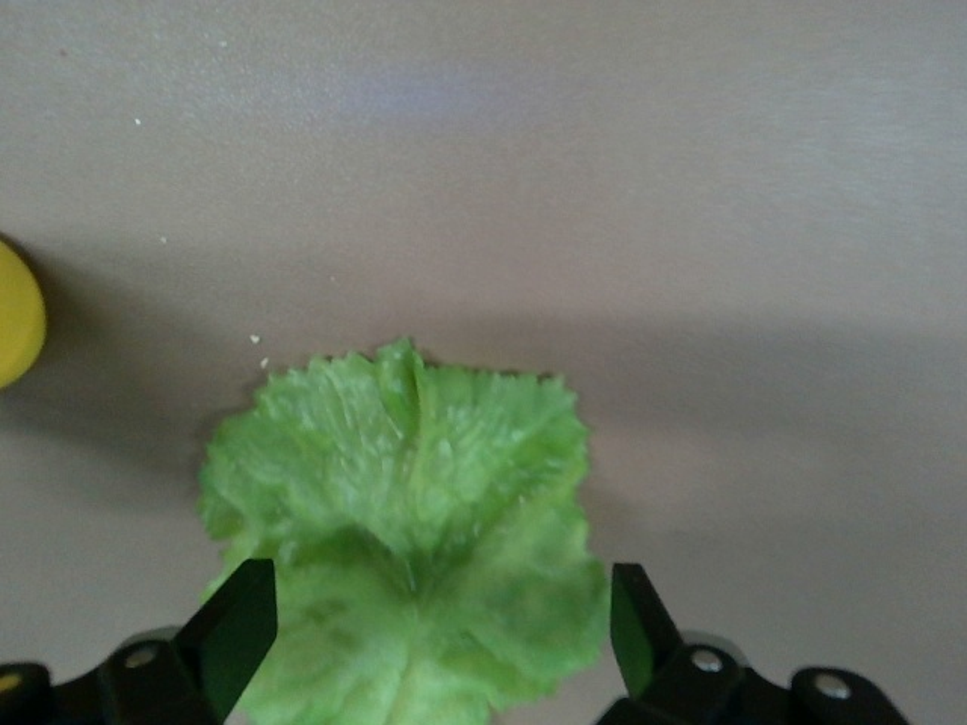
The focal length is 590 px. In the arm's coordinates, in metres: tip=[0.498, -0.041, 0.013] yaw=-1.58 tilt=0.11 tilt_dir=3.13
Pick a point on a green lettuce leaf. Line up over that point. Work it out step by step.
Green lettuce leaf: pixel (404, 487)
Going straight down, the gripper lands at: (448, 577)
Offset right in the picture: about -0.012 m
Offset up in the picture: about 0.026 m
Picture right, in the arm's axes = (cos(yaw), sin(yaw)) = (cos(-1.58), sin(-1.58)) = (-0.009, -1.000)
Picture up, in the arm's axes = (-sin(yaw), cos(yaw)) = (1.000, -0.009)
Move = offset right * picture right + offset up * picture up = -0.012 * (-0.009, -1.000) + 0.026 * (1.000, -0.009) = (0.026, 0.012) m
New position = tip + move = (0.498, -0.041) + (0.026, 0.012) = (0.524, -0.029) m
Length of the move = sqrt(0.026^2 + 0.012^2) = 0.029 m
Lined up before moving (within 0.02 m)? 0.029 >= 0.02, so no
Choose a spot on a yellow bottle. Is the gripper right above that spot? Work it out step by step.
Yellow bottle: pixel (21, 302)
Going straight down, the gripper lands at: (448, 577)
Offset right in the picture: about -0.107 m
Offset up in the picture: about 0.079 m
Picture right, in the arm's axes = (cos(yaw), sin(yaw)) = (cos(-1.58), sin(-1.58)) = (-0.009, -1.000)
Picture up, in the arm's axes = (-sin(yaw), cos(yaw)) = (1.000, -0.009)
Move = offset right * picture right + offset up * picture up = -0.107 * (-0.009, -1.000) + 0.079 * (1.000, -0.009) = (0.080, 0.106) m
New position = tip + move = (0.498, -0.041) + (0.080, 0.106) = (0.578, 0.065) m
Length of the move = sqrt(0.080^2 + 0.106^2) = 0.133 m
Lined up (within 0.02 m)? 0.133 >= 0.02, so no
